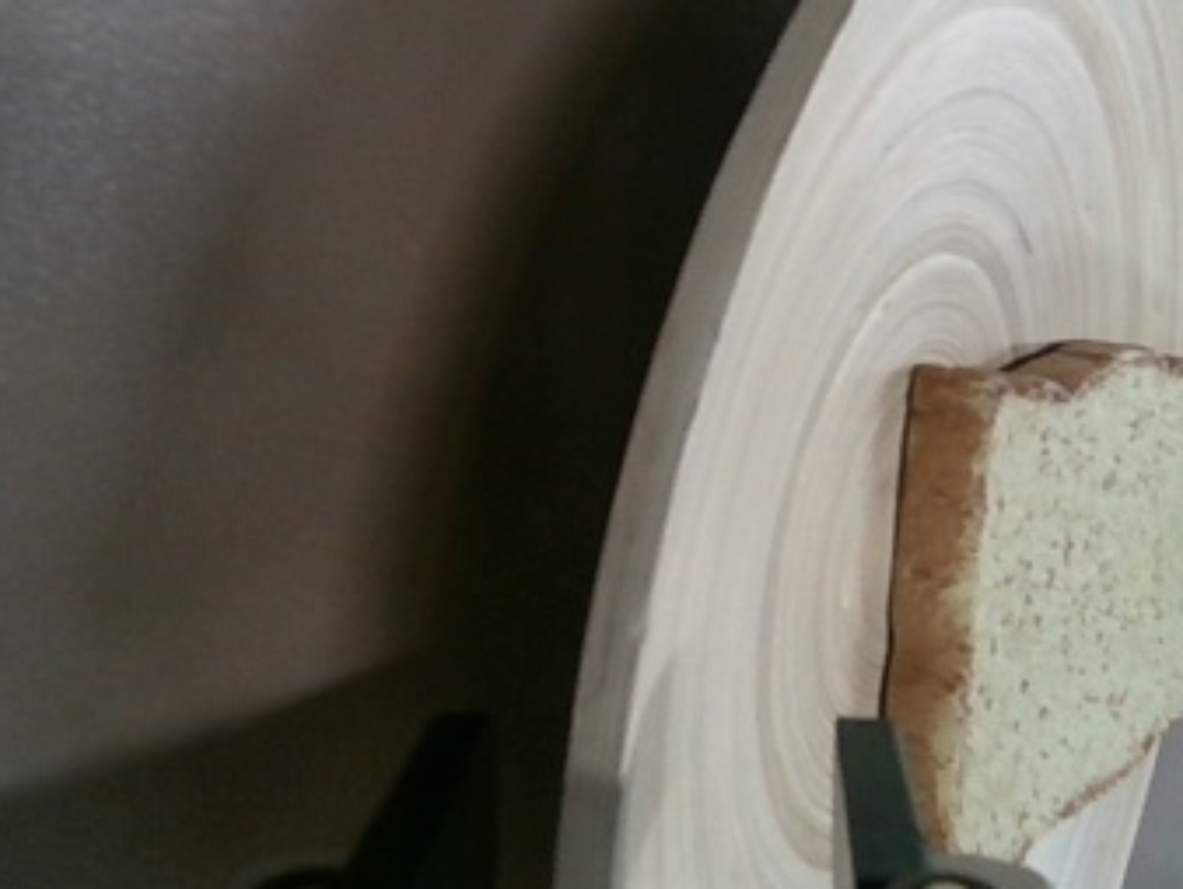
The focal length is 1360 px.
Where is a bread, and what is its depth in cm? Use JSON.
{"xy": [1058, 596], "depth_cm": 30.7}
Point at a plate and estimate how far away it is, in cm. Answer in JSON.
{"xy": [981, 250], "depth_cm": 29.1}
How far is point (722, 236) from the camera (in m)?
0.146
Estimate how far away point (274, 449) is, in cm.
15.0
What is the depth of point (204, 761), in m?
0.148
